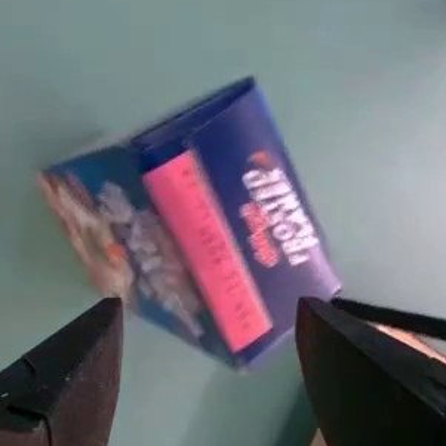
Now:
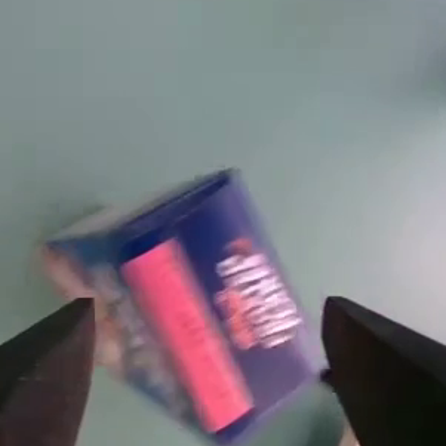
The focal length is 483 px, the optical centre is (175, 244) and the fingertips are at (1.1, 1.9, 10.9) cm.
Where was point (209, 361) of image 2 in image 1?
[228, 280]
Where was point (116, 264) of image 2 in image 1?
[127, 181]
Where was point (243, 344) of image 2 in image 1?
[266, 261]
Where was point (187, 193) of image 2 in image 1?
[205, 102]
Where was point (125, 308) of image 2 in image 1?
[135, 231]
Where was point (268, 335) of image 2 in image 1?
[293, 252]
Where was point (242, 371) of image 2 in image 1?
[261, 291]
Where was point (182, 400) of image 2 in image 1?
[200, 323]
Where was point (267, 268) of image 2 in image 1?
[288, 185]
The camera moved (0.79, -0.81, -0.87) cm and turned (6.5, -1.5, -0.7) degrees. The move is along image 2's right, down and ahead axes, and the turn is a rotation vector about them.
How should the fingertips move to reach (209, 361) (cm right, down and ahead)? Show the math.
Match in image 1: (228, 280)
Lens distortion: small
With the camera's turn undone = (228, 280) rotated by (-6.5, 1.5, 0.7) degrees = (241, 337)
Parallax in x = 241 - 209 = 32 px
Pixels from centre = 241 - 175 = 66 px
Depth = (focal length · move right - pixels from centre · move ahead) / parallax = (483 · 0.79 - 66 · (-0.87)) / 32 = (381.57 - (-57.42)) / 32 = 438.99 / 32 = 13.7 cm
Right of the camera = (x - centre x) · depth / focal length = (209 - 175) · 13.7 / 483 = 1.0 cm
Down from the camera = (y - centre y) · depth / focal length = (361 - 244) · 13.7 / 483 = 3.3 cm
From the fingertips = (right, down, depth) - fingertips = (1.0, 3.3, 13.7) - (1.1, 1.9, 10.9) = (-0.1, 1.4, 2.8) cm
If I closed now, would that point be between the fingertips? no
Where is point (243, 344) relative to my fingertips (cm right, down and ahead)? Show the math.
Match in image 1: (266, 261)
Lens distortion: small
With the camera's turn undone = (266, 261) rotated by (-6.5, 1.5, 0.7) degrees = (280, 318)
Parallax in x = 280 - 243 = 37 px
Pixels from centre = 280 - 175 = 105 px
Depth = (focal length · move right - pixels from centre · move ahead) / parallax = (483 · 0.79 - 105 · (-0.87)) / 37 = (381.57 - (-91.35)) / 37 = 472.92 / 37 = 12.8 cm
Right of the camera = (x - centre x) · depth / focal length = (243 - 175) · 12.8 / 483 = 1.8 cm
Down from the camera = (y - centre y) · depth / focal length = (344 - 244) · 12.8 / 483 = 2.7 cm
From the fingertips = (right, down, depth) - fingertips = (1.8, 2.7, 12.8) - (1.1, 1.9, 10.9) = (0.7, 0.8, 1.9) cm
If I closed now, would that point be between the fingertips? maybe
